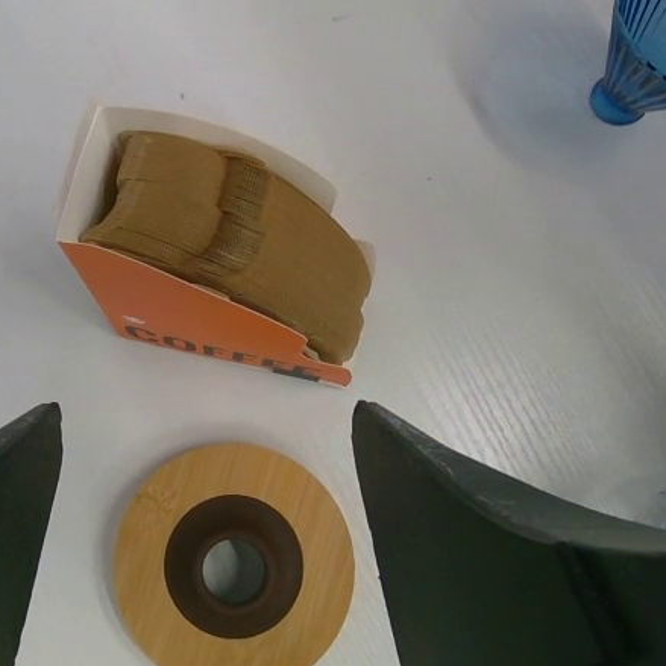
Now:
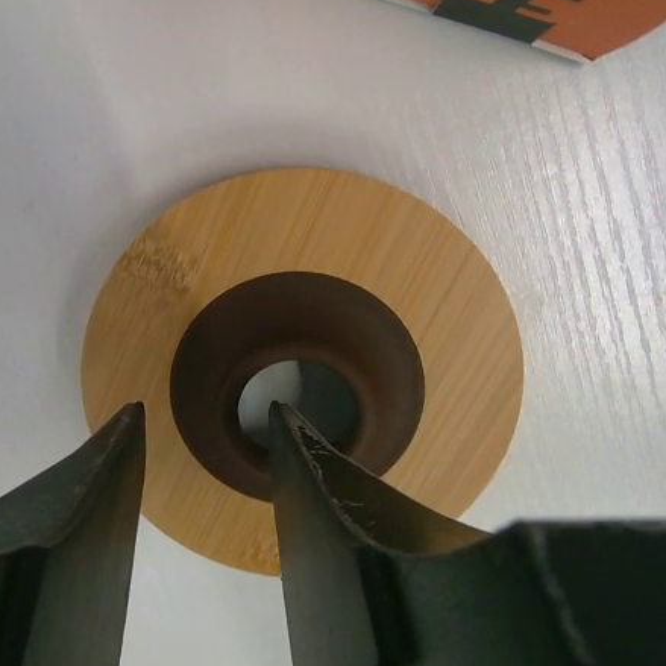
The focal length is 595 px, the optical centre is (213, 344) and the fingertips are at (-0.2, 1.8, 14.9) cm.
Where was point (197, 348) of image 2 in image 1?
[177, 540]
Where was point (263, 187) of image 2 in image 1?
[205, 454]
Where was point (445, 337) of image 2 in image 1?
[306, 522]
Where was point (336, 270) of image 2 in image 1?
[245, 492]
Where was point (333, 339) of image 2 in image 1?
[248, 527]
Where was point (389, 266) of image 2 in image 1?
[271, 488]
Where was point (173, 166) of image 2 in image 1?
[160, 447]
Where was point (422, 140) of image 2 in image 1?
[278, 426]
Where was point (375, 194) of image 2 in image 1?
[259, 453]
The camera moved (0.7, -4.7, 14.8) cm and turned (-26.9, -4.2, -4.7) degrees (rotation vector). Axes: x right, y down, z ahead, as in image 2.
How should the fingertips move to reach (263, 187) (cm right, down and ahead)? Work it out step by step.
Match in image 1: (205, 454)
Lens distortion: small, but the point shifts too little to triangulate reliably
Depth by eye ≈ 14.8 cm
Right of the camera = (x - centre x) × depth / focal length = (263 - 213) × 14.8 / 595 = 1.2 cm
Down from the camera = (y - centre y) × depth / focal length = (187 - 344) × 14.8 / 595 = -3.9 cm
Offset = (right, down, depth) - fingertips = (1.2, -3.9, 14.8) - (-0.2, 1.8, 14.9) = (1.4, -5.7, -0.1) cm
Between the fingers? no
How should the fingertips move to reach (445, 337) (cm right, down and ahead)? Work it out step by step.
Match in image 1: (306, 522)
Lens distortion: small
Corrected for the turn = (306, 522) rotated by (26.9, 4.2, 4.7) degrees = (345, 246)
Parallax in x = 345 - 445 = -100 px
Pixels from centre = 345 - 213 = 132 px
Depth = (focal length × move right - pixels from centre × move ahead) / parallax = (595 × 0.7 - 132 × 14.8) / (-100) = (416.5 - 1953.6) / (-100) = -1537.1 / (-100) = 15.4 cm
Right of the camera = (x - centre x) × depth / focal length = (445 - 213) × 15.4 / 595 = 6.0 cm
Down from the camera = (y - centre y) × depth / focal length = (337 - 344) × 15.4 / 595 = -0.2 cm
Offset = (right, down, depth) - fingertips = (6.0, -0.2, 15.4) - (-0.2, 1.8, 14.9) = (6.2, -2.0, 0.5) cm
Between the fingers? no
